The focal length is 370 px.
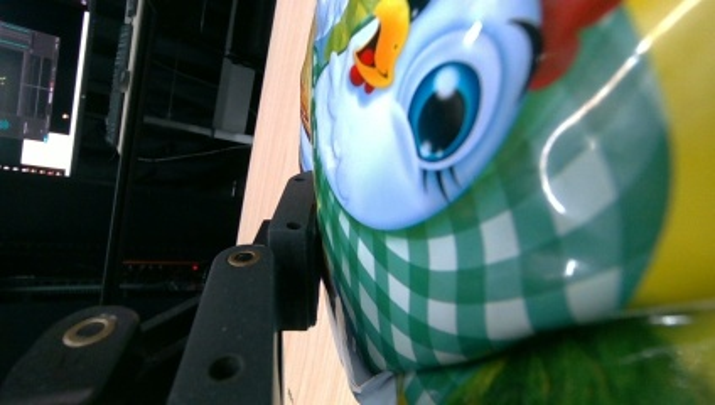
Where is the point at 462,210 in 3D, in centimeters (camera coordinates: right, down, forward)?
(1.6, 0.1, 5.6)

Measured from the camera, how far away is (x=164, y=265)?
1845 millimetres

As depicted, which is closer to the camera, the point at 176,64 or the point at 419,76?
the point at 419,76

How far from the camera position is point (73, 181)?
135.9 centimetres

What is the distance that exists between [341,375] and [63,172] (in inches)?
59.65

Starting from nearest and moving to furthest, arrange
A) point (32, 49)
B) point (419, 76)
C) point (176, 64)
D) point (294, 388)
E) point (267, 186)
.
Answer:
point (419, 76) < point (294, 388) < point (267, 186) < point (32, 49) < point (176, 64)

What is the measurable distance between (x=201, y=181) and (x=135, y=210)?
35.1 cm

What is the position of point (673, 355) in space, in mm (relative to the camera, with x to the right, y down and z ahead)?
(36, 17, 41)

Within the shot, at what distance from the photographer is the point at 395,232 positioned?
6.6cm

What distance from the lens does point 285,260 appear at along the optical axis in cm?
9.0

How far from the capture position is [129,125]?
3.385ft

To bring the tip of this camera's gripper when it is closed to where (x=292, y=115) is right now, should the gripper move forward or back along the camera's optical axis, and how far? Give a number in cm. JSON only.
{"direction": "forward", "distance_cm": 30.3}

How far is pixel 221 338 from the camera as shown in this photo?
0.199ft

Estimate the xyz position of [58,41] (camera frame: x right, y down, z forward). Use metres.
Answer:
(-1.077, -0.581, 1.307)

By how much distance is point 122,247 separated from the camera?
1.049 meters

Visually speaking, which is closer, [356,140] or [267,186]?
[356,140]

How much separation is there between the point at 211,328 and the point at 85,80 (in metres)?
1.713

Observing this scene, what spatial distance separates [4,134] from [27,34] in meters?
0.355

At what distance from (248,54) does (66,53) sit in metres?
0.730

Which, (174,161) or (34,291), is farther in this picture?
(174,161)

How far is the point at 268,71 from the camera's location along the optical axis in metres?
0.495

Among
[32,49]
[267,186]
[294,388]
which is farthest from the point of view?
[32,49]

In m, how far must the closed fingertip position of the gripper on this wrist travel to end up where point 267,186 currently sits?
0.365

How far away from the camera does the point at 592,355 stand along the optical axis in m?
0.047

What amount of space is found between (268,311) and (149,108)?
1.667m

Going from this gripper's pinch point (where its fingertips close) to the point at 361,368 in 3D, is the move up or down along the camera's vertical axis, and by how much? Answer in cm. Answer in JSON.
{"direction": "down", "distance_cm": 3.1}

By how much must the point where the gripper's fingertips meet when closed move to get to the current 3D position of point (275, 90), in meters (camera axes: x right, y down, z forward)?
(-0.114, -0.151, 0.352)
